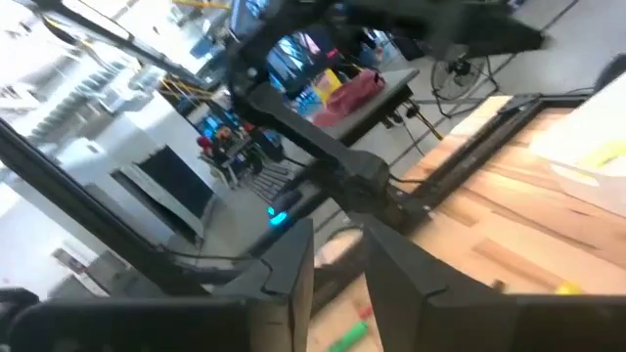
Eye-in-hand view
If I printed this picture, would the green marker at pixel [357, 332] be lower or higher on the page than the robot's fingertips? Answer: Lower
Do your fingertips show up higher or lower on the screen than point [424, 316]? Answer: Higher
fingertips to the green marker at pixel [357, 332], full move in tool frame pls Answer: Right 6.3cm / down 34.3cm / forward 27.9cm
